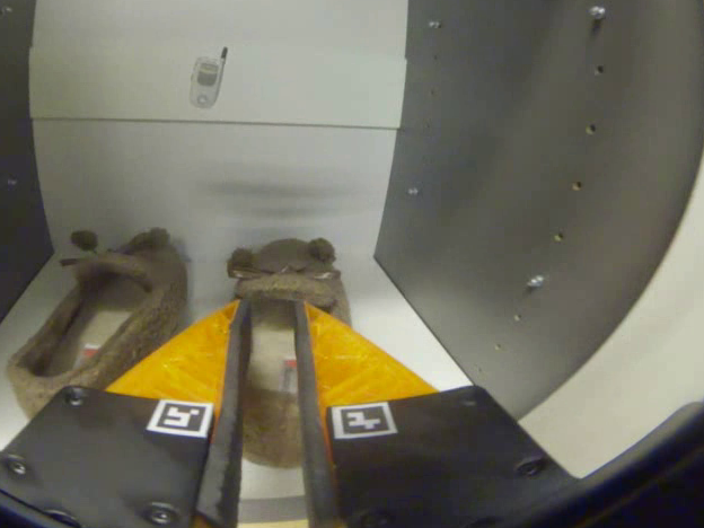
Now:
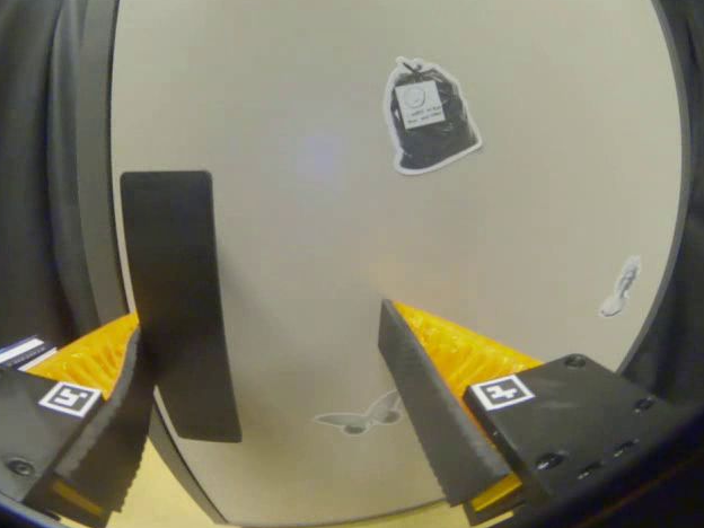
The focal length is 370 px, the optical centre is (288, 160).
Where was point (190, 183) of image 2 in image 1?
moved
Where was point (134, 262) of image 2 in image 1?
moved
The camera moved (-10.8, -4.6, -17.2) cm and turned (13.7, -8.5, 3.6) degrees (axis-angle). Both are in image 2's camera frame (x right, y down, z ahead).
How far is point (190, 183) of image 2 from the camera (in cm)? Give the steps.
Same point in image 1: it moved, so can't triangulate
Depth ≈ 10.8 cm
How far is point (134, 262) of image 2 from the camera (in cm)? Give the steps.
Same point in image 1: it moved, so can't triangulate
Depth ≈ 10.6 cm
